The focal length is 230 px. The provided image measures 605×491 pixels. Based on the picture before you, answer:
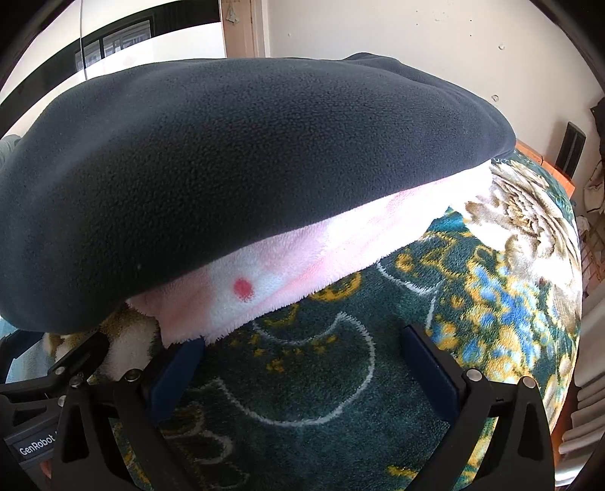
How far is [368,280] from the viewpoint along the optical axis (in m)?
0.109

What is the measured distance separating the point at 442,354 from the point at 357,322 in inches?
1.60

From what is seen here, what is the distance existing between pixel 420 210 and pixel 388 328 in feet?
0.216

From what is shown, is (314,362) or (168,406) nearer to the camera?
(168,406)

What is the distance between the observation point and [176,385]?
0.071m

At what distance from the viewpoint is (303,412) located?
0.080 meters

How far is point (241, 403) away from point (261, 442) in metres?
0.019

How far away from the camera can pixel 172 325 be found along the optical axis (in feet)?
0.287

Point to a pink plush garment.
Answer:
(303, 261)

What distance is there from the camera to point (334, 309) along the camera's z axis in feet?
0.341

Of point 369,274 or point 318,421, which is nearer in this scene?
point 318,421

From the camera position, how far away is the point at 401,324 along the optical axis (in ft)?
0.313

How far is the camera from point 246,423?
0.078 metres

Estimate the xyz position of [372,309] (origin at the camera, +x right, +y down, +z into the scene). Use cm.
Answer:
(3.2, 2.3, 10.1)

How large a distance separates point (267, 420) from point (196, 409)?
0.114 ft

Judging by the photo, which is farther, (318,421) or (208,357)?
(208,357)

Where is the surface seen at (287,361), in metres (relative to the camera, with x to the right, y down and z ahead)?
(-0.006, 0.044, 0.093)

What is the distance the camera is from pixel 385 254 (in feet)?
0.373
